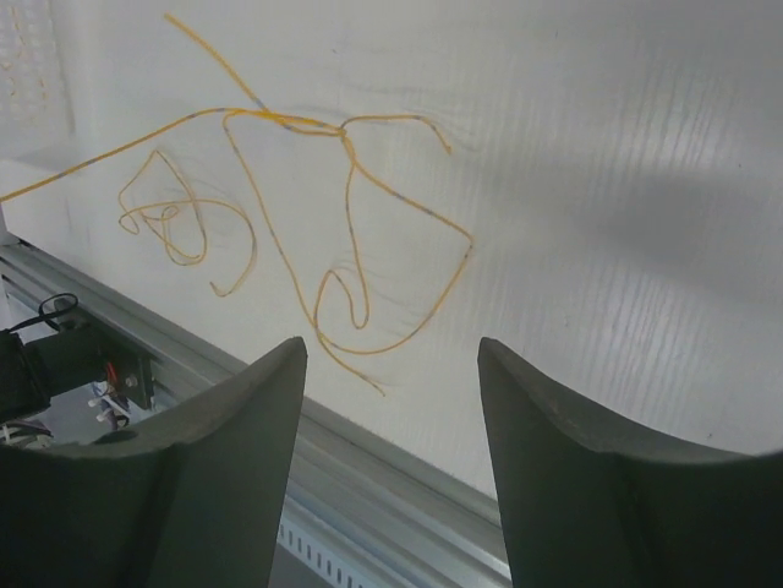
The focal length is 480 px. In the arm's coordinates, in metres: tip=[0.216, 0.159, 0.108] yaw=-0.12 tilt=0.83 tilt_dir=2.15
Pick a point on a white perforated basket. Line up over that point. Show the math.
White perforated basket: at (33, 103)
Going straight down, the gripper lands at: (513, 288)
Error right in the picture ~ -0.422 m
Error up in the picture ~ 0.111 m
Picture right, in the arm's axes = (cos(yaw), sin(yaw)) = (cos(-0.12), sin(-0.12)) = (0.993, -0.120)
Picture up, in the arm's axes = (-sin(yaw), cos(yaw)) = (0.120, 0.993)
Move = error right * picture right + error up * picture up = -0.422 * (0.993, -0.120) + 0.111 * (0.120, 0.993) = (-0.406, 0.161) m
Goal = tip + move = (0.216, 0.159) + (-0.406, 0.161) = (-0.190, 0.320) m
Distance to move = sqrt((-0.406)**2 + 0.161**2) = 0.437 m
Lined up before moving (within 0.02 m)? 0.437 >= 0.02, so no
